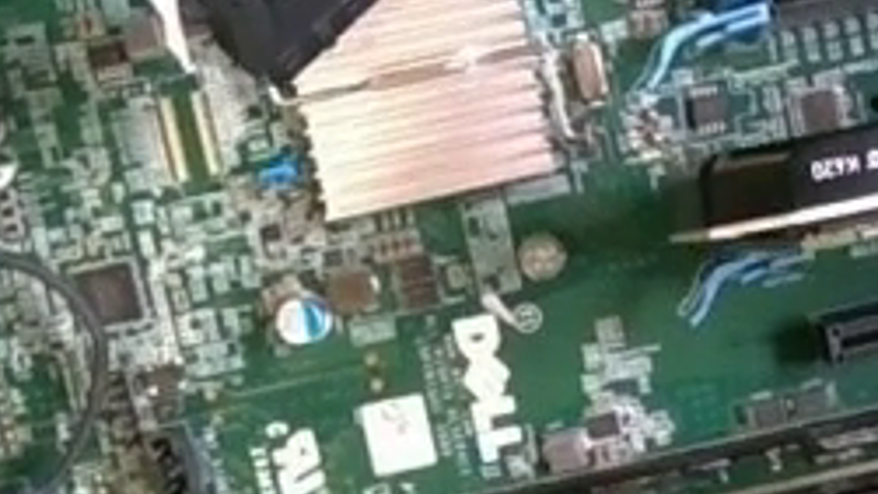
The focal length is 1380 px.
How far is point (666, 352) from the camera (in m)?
0.256
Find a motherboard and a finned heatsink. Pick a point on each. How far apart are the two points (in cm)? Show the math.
Motherboard: at (844, 380), depth ≈ 25.8 cm
Finned heatsink: at (425, 106), depth ≈ 24.0 cm
Offset in the image plane ≈ 9.0 cm
Depth offset = 25.8 − 24.0 = 1.8 cm
Total distance = √(offset in the image plane² + depth offset²) = √(9.0² + 1.8²) = 9.2 cm
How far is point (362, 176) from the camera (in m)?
0.241
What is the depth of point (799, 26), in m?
0.250
